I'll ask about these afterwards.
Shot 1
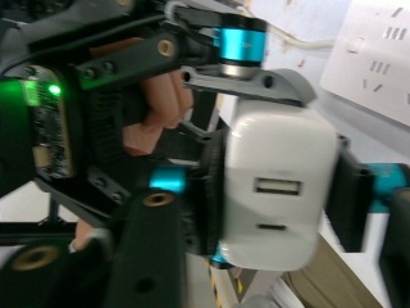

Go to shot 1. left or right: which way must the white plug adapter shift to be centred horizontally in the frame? left
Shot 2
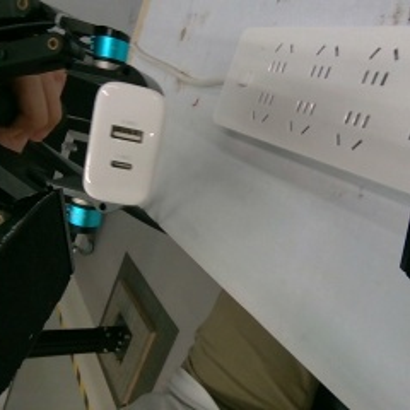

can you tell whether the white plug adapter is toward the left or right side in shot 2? left
